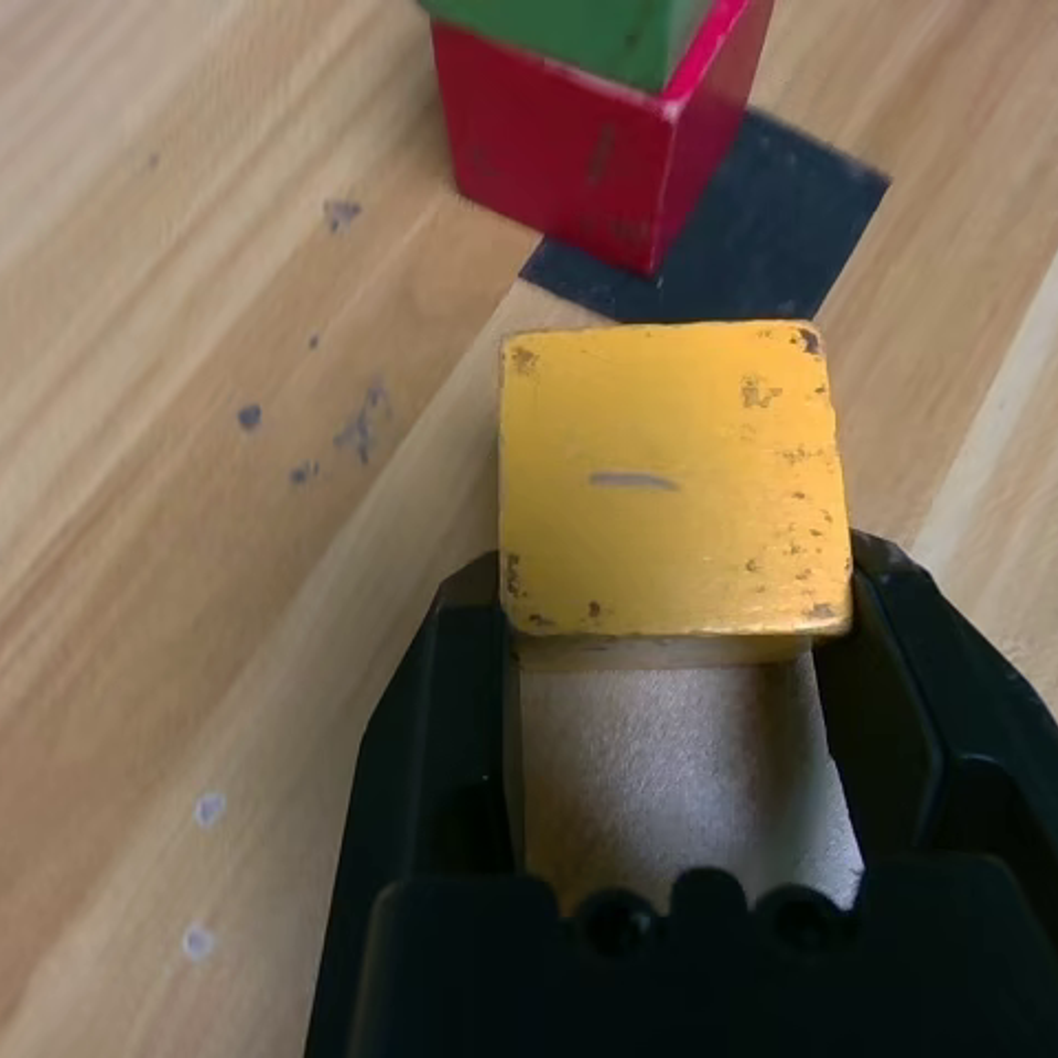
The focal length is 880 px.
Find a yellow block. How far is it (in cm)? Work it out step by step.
Position in the image: (675, 488)
Opposite edges: (500, 502), (841, 490)
Size in pixels = √((841 - 500)² + (502 - 490)²) = 341 px
Actual size ≈ 4.3 cm
Depth = focal length · actual size / size in pixels = 880 · 4.3 / 341 = 11.1 cm
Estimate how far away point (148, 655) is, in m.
0.134
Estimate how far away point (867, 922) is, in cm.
6.0
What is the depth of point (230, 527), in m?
0.140
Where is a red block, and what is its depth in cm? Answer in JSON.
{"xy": [587, 135], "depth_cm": 13.1}
